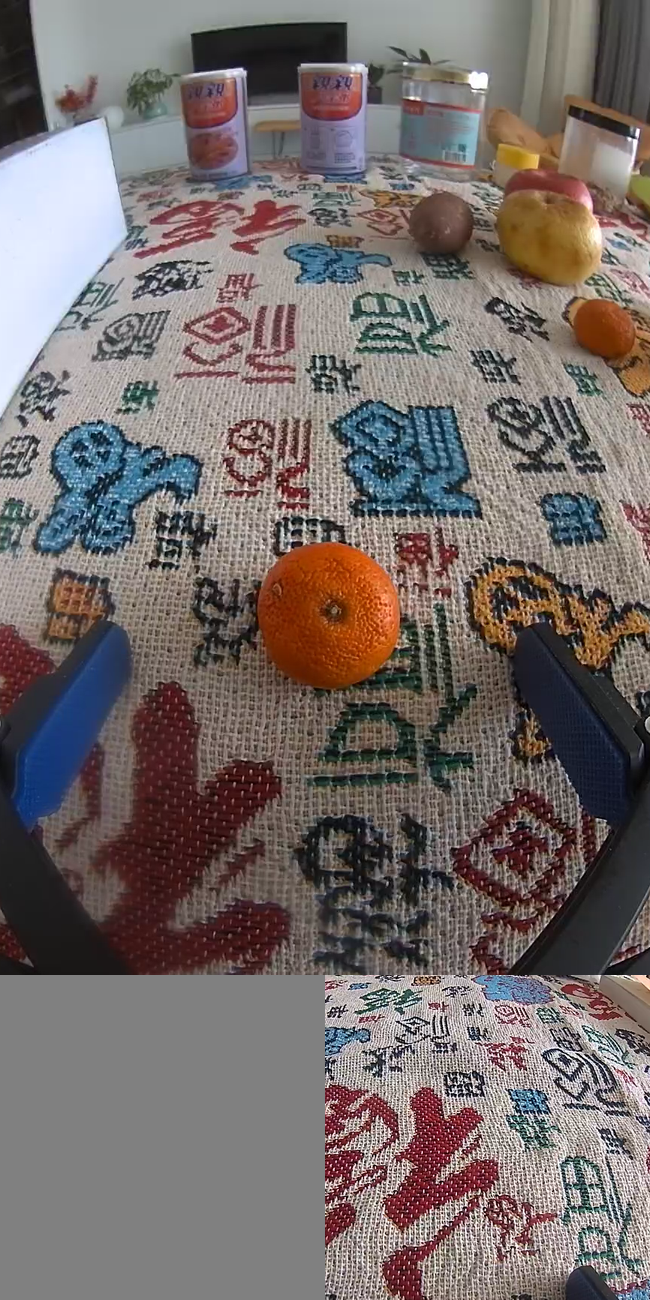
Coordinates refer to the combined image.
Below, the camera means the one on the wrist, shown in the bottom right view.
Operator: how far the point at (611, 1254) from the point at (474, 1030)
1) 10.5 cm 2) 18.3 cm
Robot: 2) 18.3 cm
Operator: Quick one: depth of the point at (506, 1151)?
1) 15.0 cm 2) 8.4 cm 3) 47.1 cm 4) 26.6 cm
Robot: 1) 15.0 cm
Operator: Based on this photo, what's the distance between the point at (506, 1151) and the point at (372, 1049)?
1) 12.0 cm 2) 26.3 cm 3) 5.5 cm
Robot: 1) 12.0 cm
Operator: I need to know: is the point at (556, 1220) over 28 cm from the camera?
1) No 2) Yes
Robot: 1) No
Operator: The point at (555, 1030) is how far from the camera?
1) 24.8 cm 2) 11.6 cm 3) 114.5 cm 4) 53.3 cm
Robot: 1) 24.8 cm
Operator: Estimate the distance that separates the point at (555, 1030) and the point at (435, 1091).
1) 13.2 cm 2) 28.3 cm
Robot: 1) 13.2 cm
